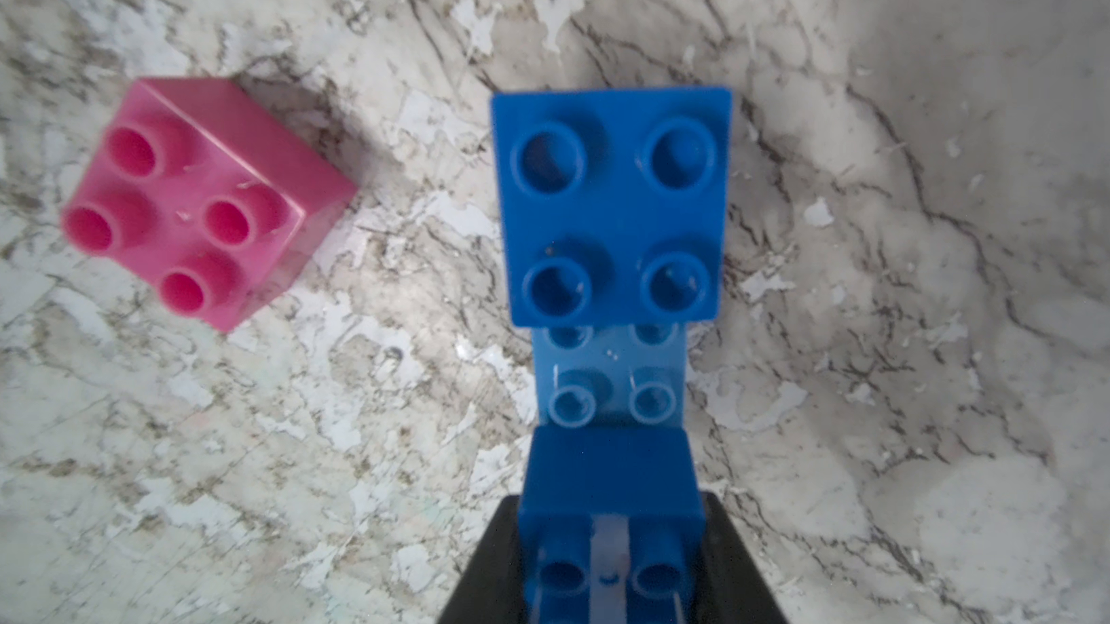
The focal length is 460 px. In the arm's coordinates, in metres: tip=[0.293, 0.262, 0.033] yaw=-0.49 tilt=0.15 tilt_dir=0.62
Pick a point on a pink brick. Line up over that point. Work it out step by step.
Pink brick: at (193, 218)
Where the gripper would land: (599, 525)
Error right in the image ~ -0.072 m
Error up in the image ~ 0.059 m
Image right, in the arm's axes = (cos(yaw), sin(yaw)) = (cos(-0.49), sin(-0.49)) = (0.882, -0.471)
Image up, in the arm's axes = (-sin(yaw), cos(yaw)) = (0.471, 0.882)
Move = error right * image right + error up * image up = -0.072 * (0.882, -0.471) + 0.059 * (0.471, 0.882) = (-0.036, 0.086) m
Target = tip + move = (0.293, 0.262) + (-0.036, 0.086) = (0.257, 0.348) m
Distance to move = sqrt((-0.036)**2 + 0.086**2) = 0.093 m
Lined up before moving (within 0.02 m)? 0.093 >= 0.02, so no
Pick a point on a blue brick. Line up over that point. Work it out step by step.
Blue brick: at (609, 517)
Where the gripper would land: (599, 525)
Error right in the image ~ 0.000 m
Error up in the image ~ 0.019 m
Image right, in the arm's axes = (cos(yaw), sin(yaw)) = (cos(-0.49), sin(-0.49)) = (0.882, -0.471)
Image up, in the arm's axes = (-sin(yaw), cos(yaw)) = (0.471, 0.882)
Move = error right * image right + error up * image up = 0.000 * (0.882, -0.471) + 0.019 * (0.471, 0.882) = (0.009, 0.017) m
Target = tip + move = (0.293, 0.262) + (0.009, 0.017) = (0.302, 0.279) m
Distance to move = sqrt(0.009**2 + 0.017**2) = 0.019 m
Lined up before moving (within 0.02 m)? 0.019 < 0.02, so yes
